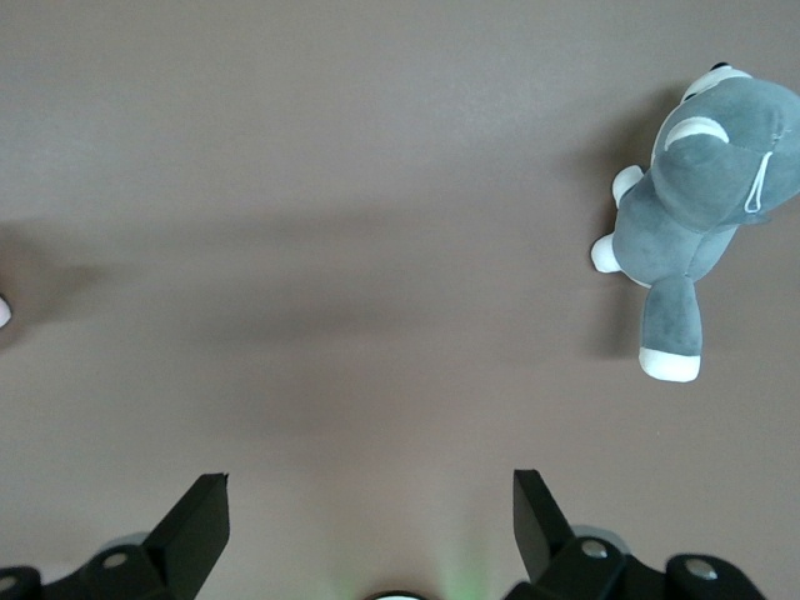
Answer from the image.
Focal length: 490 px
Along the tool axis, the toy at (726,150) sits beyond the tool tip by 8.0 inches.
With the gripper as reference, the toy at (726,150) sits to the right.
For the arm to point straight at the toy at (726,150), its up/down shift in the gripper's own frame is 5.8 inches up.
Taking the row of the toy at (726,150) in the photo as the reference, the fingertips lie below it.
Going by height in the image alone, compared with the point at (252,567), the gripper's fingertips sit higher.
